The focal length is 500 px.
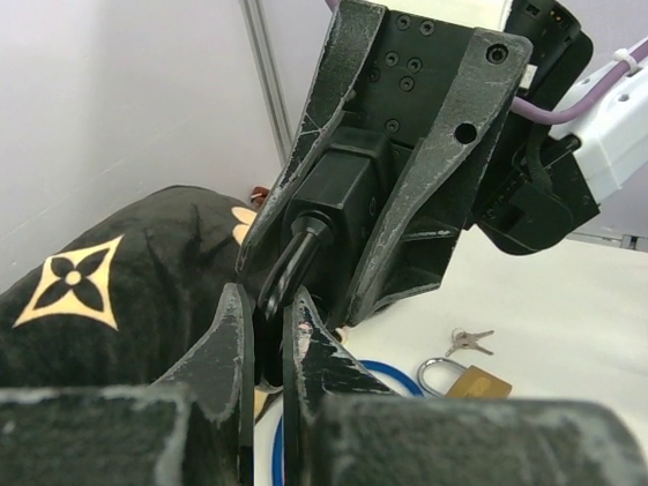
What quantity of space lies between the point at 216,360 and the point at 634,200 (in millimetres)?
863

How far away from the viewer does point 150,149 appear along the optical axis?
0.80 meters

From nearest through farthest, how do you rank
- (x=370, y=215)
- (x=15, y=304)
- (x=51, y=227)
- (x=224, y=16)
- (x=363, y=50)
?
(x=370, y=215) < (x=363, y=50) < (x=15, y=304) < (x=51, y=227) < (x=224, y=16)

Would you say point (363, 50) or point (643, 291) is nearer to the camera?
point (363, 50)

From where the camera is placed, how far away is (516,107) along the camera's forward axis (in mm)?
268

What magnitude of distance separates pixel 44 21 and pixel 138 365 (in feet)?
1.51

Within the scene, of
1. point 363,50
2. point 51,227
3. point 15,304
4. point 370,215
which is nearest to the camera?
point 370,215

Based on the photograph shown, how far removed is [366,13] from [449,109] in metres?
0.05

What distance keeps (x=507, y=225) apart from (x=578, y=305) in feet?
1.47

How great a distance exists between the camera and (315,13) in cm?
86.4

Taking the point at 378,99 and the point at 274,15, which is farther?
the point at 274,15

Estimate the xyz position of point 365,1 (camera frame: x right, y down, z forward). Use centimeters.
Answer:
(1.6, -9.6, 19.7)

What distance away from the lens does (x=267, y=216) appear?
0.544ft

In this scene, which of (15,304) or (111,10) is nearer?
(15,304)

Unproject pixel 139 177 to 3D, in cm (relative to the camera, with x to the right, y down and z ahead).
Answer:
(-30.2, -10.7, 78.5)

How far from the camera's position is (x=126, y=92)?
0.73 m

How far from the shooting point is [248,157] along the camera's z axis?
39.57 inches

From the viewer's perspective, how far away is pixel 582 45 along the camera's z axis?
26.9 cm

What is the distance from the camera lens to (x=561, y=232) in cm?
30.2

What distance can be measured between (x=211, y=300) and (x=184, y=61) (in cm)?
45.3

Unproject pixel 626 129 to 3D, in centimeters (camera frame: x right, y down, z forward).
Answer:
(16.7, -6.3, 29.0)

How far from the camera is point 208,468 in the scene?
0.145 ft

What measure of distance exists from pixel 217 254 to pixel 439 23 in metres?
0.46
